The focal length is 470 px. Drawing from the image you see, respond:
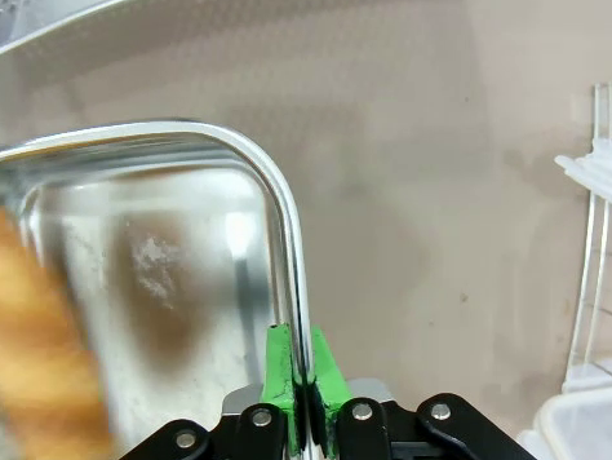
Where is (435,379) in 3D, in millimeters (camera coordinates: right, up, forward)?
(84, -96, 284)

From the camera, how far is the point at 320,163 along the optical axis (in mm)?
272

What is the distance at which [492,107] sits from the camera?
274mm

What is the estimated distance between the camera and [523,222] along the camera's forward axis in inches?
11.03

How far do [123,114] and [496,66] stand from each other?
9.22 inches

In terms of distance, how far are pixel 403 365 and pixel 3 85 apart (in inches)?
12.71

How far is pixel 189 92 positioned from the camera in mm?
265

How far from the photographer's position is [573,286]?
285 millimetres

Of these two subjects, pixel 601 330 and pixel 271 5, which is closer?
pixel 271 5

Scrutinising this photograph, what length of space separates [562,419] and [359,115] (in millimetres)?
243

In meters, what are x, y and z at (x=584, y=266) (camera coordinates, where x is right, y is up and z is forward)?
(0.192, -0.023, 0.285)

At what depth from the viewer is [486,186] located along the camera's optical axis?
277mm

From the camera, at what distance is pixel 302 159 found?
27.1cm

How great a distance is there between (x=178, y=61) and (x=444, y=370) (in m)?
0.254

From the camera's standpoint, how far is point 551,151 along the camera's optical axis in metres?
0.278

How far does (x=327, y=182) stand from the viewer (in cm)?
27.3

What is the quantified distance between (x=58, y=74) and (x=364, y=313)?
0.807ft

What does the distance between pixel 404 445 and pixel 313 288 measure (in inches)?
7.12

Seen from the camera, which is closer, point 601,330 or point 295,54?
point 295,54

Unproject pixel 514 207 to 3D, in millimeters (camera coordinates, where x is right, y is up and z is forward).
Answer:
(133, 16, 279)
